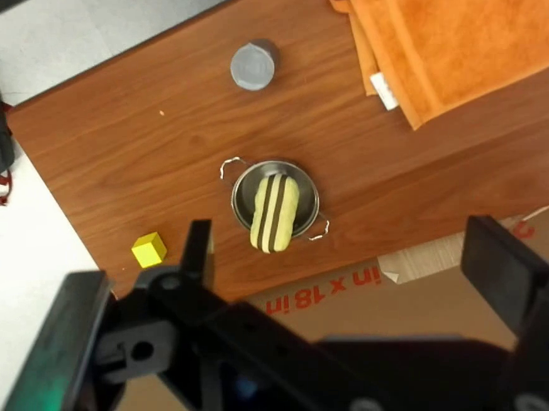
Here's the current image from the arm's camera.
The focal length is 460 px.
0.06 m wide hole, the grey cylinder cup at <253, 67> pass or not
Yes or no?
Yes.

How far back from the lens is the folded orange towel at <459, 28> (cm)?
Around 43.8 cm.

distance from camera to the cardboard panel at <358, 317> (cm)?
Roughly 50.9 cm from the viewpoint.

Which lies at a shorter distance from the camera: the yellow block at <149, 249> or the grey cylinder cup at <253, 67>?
The grey cylinder cup is closer to the camera.

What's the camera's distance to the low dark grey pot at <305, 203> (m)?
Close to 0.532 m.

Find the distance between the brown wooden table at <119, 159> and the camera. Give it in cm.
The depth is 56.5 cm.

